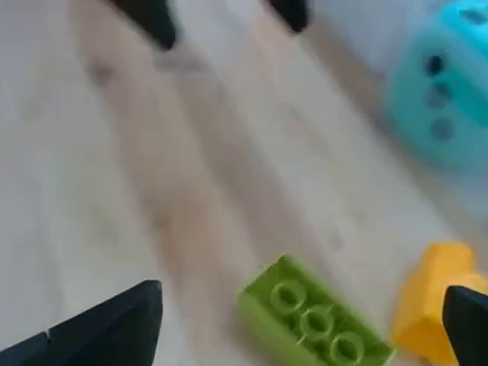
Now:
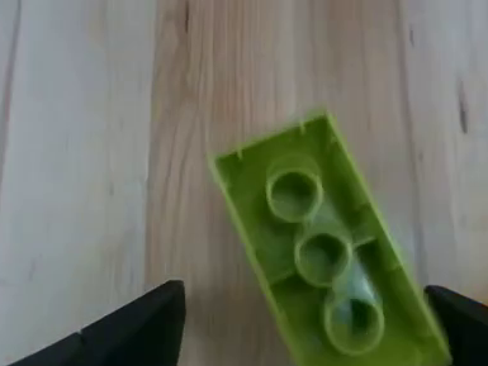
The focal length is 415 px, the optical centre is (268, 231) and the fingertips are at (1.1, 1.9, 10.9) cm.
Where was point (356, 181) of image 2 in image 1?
[313, 282]
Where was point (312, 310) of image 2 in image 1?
[319, 354]
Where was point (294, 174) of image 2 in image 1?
[281, 288]
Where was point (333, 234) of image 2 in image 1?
[314, 311]
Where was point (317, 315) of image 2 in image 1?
[323, 355]
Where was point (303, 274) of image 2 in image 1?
[307, 336]
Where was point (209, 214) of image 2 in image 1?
[226, 335]
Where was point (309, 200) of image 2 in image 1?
[294, 299]
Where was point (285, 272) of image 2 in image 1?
[300, 338]
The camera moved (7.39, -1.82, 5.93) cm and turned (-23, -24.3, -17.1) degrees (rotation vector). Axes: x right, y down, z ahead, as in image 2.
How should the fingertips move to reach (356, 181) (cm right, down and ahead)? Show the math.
Same point in image 1: (313, 282)
Lens distortion: small
Corrected for the turn = (313, 282) rotated by (23, 24.3, 17.1) degrees = (522, 151)
Disparity in x = 522 - 356 = 166 px
Pixels from centre = 522 - 268 = 254 px
Depth = (focal length * move right - pixels from centre * move ahead) / disparity = (415 * 7.39 - 254 * 5.93) / 166 = (3066.85 - 1506.22) / 166 = 1560.63 / 166 = 9.4 cm
Right of the camera = (x - centre x) * depth / focal length = (356 - 268) * 9.4 / 415 = 2.0 cm
Down from the camera = (y - centre y) * depth / focal length = (181 - 231) * 9.4 / 415 = -1.1 cm
From the fingertips = (right, down, depth) - fingertips = (2.0, -1.1, 9.4) - (1.1, 1.9, 10.9) = (0.9, -3.0, -1.5) cm
Between the fingers? no
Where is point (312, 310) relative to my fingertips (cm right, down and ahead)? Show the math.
Same point in image 1: (319, 354)
Lens distortion: small
Corrected for the turn = (319, 354) rotated by (23, 24.3, 17.1) degrees = (493, 228)
Disparity in x = 493 - 312 = 181 px
Pixels from centre = 493 - 268 = 225 px
Depth = (focal length * move right - pixels from centre * move ahead) / disparity = (415 * 7.39 - 225 * 5.93) / 181 = (3066.85 - 1334.25) / 181 = 1732.6 / 181 = 9.6 cm
Right of the camera = (x - centre x) * depth / focal length = (312 - 268) * 9.6 / 415 = 1.0 cm
Down from the camera = (y - centre y) * depth / focal length = (310 - 231) * 9.6 / 415 = 1.8 cm
From the fingertips = (right, down, depth) - fingertips = (1.0, 1.8, 9.6) - (1.1, 1.9, 10.9) = (-0.1, -0.1, -1.3) cm
Between the fingers? yes
